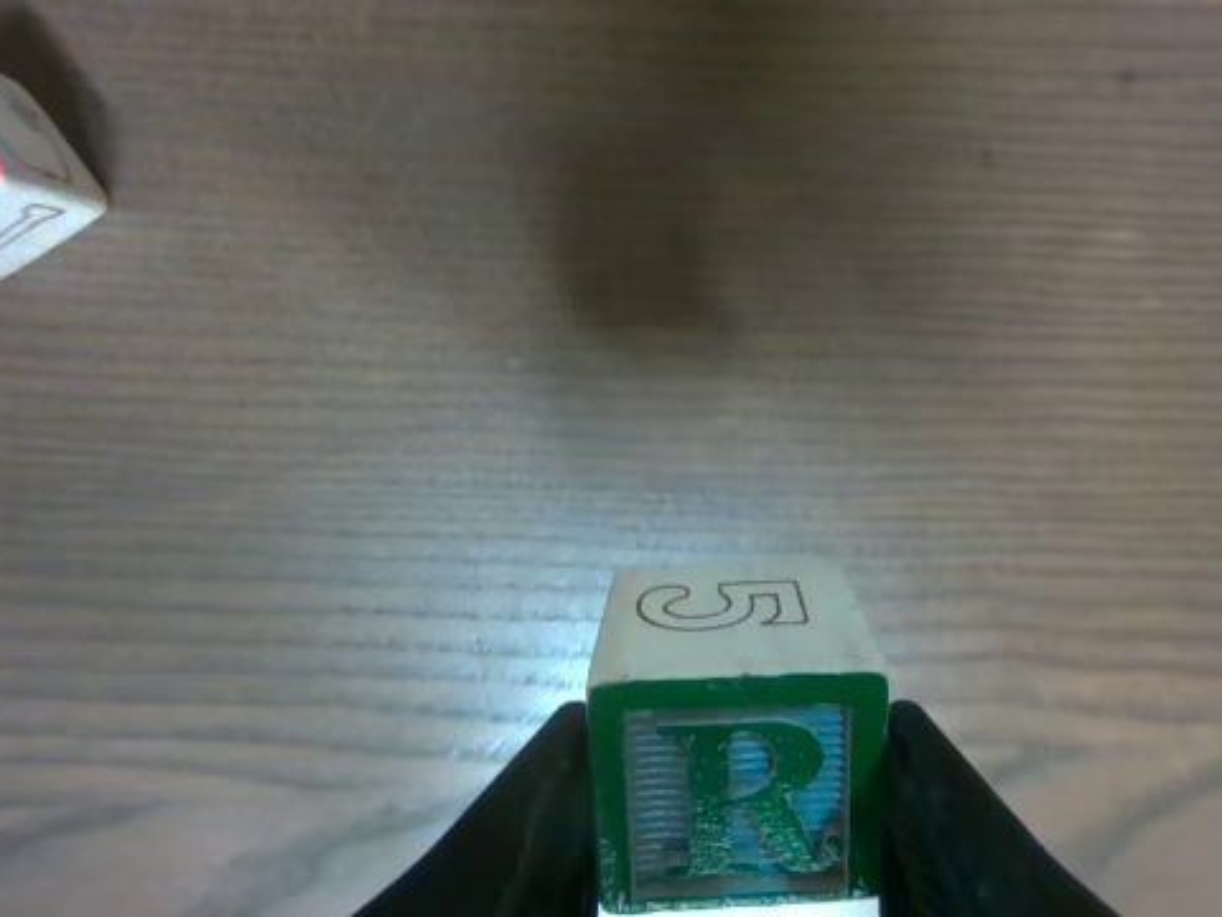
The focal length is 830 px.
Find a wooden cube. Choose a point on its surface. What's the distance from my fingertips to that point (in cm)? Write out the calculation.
Where the fingertips would meet: pixel (716, 752), depth ≈ 9.5 cm
Wooden cube: pixel (737, 683), depth ≈ 8.1 cm
Ahead = object depth - fingertip depth = 8.1 - 9.5 = -1.4 cm
Right of the fingertips ≈ 0.2 cm
Down from the fingertips ≈ -1.2 cm
Distance = √(ahead² + right² + down²) = √((-1.4)² + 0.2² + (-1.2)²) = 1.9 cm
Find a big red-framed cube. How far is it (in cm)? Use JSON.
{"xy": [1, 192], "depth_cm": 14.3}
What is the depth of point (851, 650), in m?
0.09
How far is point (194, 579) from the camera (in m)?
0.18
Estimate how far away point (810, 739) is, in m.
0.08
